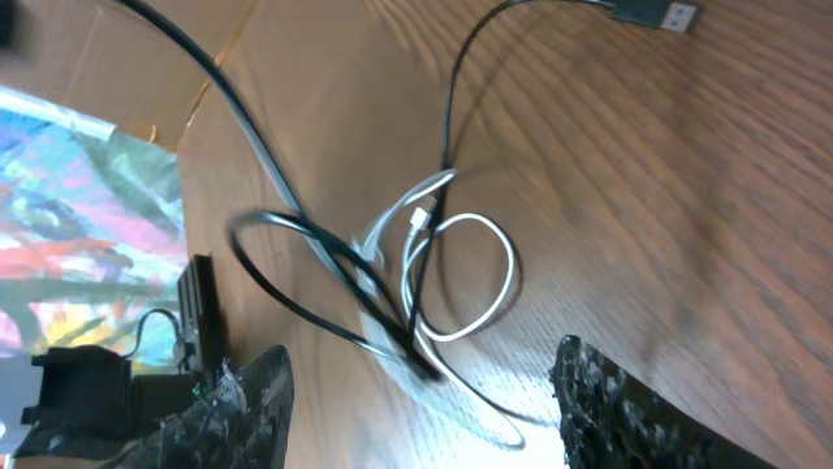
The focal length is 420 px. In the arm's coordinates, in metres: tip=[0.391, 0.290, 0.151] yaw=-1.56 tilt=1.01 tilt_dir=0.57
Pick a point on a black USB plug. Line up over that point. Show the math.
Black USB plug: pixel (655, 18)
Where the gripper would land: (620, 394)
Error right in the picture ≈ 0.054 m
Error up in the picture ≈ 0.196 m
Picture right, in the arm's axes = (cos(yaw), sin(yaw)) = (cos(-1.56), sin(-1.56)) = (0.011, -1.000)
Picture up, in the arm's axes = (-sin(yaw), cos(yaw)) = (1.000, 0.011)
Move = error right · picture right + error up · picture up = 0.054 · (0.011, -1.000) + 0.196 · (1.000, 0.011) = (0.197, -0.052) m
Target = tip + move = (0.391, 0.290) + (0.197, -0.052) = (0.588, 0.238) m
Length of the move = √(0.197² + (-0.052)²) = 0.204 m
Lined up before moving (within 0.02 m)? 0.204 ≥ 0.02, so no
